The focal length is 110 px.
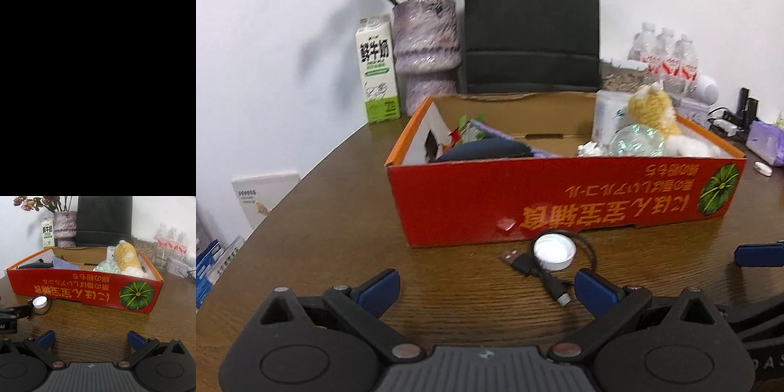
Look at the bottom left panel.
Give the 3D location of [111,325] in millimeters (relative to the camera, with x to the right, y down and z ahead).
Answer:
(22, 50, 176)

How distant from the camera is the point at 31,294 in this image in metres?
0.226

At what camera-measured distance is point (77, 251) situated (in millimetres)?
384

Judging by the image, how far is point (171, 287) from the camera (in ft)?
1.012

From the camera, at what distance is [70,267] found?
0.323 metres

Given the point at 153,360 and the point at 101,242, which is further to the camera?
the point at 101,242

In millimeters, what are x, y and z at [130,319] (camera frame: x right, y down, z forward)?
(58, 44, 188)

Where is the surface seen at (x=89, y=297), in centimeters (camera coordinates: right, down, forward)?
(-1.6, 0.7, 20.2)

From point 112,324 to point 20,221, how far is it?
3.281 ft

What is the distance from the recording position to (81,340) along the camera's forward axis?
148 millimetres

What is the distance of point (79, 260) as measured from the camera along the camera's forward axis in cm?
40.3

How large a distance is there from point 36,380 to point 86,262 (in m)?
0.401

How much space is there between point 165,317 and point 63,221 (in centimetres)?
56.6

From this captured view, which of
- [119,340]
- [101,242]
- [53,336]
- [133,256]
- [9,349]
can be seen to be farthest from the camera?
[101,242]

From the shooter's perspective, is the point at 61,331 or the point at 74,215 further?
the point at 74,215

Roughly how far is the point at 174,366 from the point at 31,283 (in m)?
0.255

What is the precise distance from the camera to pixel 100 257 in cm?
38.3

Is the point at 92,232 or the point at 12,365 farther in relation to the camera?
the point at 92,232

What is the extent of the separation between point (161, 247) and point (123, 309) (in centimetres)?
40.7

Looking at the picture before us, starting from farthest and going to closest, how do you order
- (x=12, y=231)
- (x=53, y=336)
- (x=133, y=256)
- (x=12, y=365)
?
(x=12, y=231), (x=133, y=256), (x=53, y=336), (x=12, y=365)

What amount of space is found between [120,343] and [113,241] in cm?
44.3

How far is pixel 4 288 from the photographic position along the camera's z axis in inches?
10.49

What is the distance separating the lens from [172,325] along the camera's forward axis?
0.580ft
